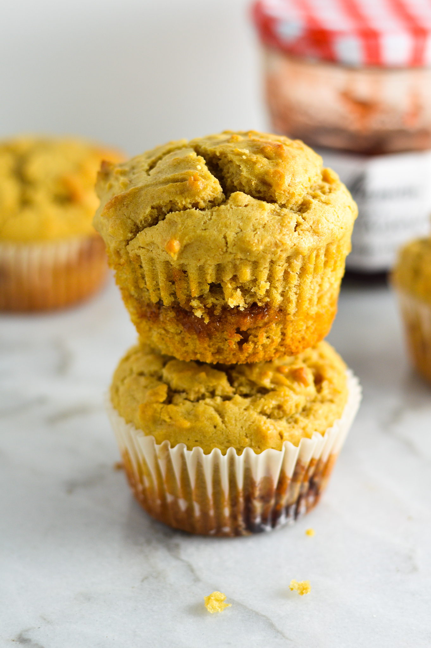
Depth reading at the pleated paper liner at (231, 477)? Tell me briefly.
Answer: Approximately 298 mm.
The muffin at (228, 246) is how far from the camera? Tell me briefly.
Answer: It's about 273 mm away.
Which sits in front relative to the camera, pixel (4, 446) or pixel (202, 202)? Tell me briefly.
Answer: Pixel (202, 202) is nearer.
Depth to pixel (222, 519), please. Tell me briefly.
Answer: Around 307 mm.
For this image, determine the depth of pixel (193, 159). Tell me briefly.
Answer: Roughly 284 mm from the viewpoint.
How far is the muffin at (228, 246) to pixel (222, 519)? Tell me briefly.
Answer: Approximately 84 mm.
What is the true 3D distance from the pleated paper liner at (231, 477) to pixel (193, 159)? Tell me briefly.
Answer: Approximately 89 mm.
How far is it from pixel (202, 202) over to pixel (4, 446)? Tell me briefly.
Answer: Somewhere around 123 mm.
